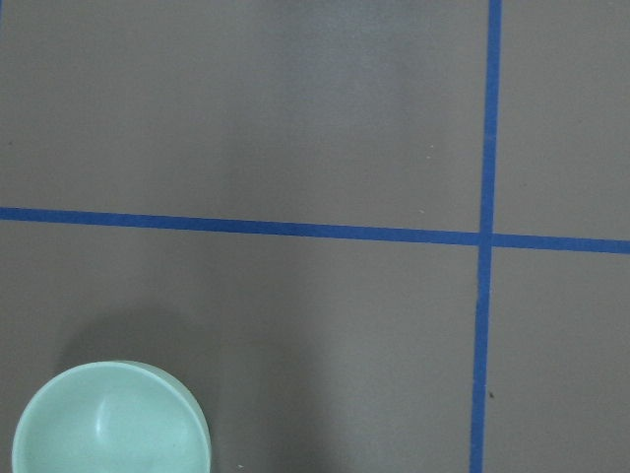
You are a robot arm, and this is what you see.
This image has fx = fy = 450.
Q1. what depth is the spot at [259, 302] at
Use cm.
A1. 36.4

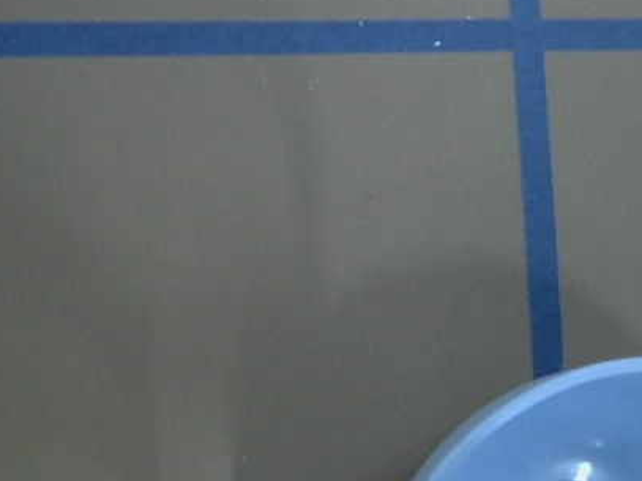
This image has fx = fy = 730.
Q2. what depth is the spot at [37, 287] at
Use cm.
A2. 20.3

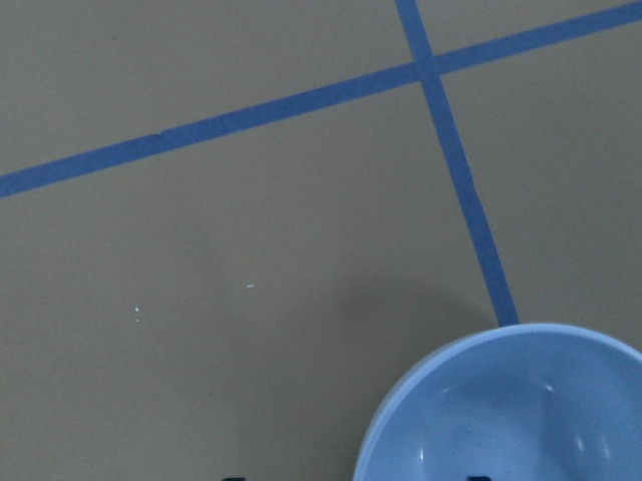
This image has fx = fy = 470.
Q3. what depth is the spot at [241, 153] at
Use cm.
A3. 21.8

